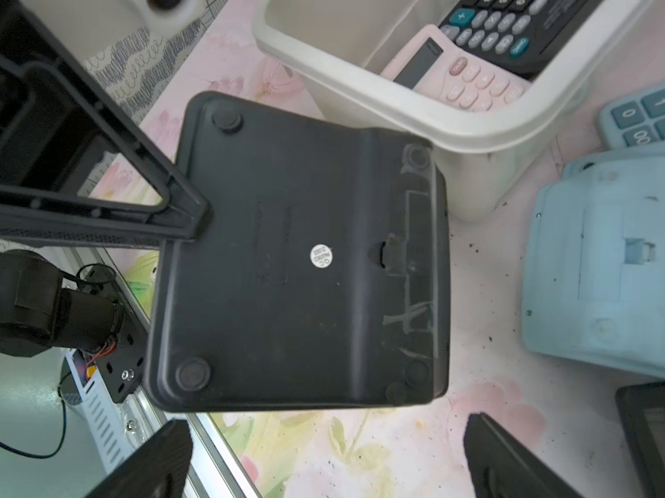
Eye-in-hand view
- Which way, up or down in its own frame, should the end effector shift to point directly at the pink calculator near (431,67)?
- Up.
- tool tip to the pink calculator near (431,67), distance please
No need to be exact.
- 30 centimetres.
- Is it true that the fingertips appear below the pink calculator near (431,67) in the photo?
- Yes.
